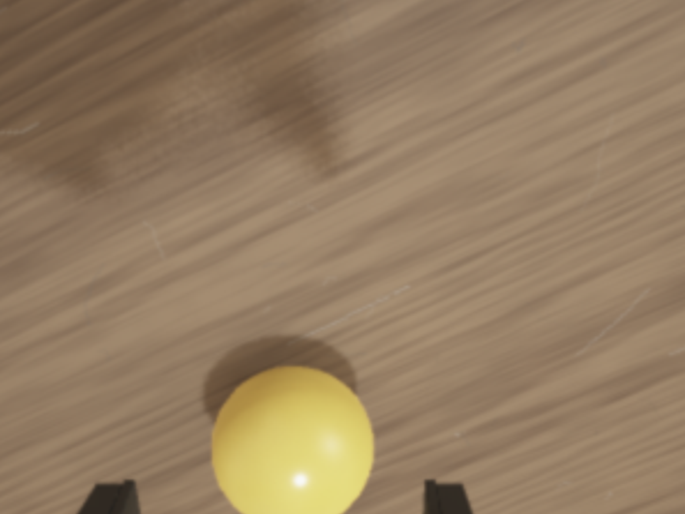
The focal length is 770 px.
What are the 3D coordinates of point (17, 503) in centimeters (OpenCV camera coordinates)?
(-13.2, 10.0, 30.9)

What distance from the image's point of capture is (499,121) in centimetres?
23.9

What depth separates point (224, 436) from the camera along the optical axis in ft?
0.828

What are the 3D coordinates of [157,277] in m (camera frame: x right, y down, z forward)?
(-0.061, 0.007, 0.255)

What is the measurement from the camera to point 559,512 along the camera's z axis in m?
0.366

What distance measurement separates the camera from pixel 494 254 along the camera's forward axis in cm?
26.8

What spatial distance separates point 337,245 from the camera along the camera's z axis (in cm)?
25.7

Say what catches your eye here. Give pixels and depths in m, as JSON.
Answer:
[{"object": "ball", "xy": [291, 448], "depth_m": 0.242}]

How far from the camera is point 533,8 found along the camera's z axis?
22.0cm

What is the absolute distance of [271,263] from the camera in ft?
0.845

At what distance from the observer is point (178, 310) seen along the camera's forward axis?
26.3cm
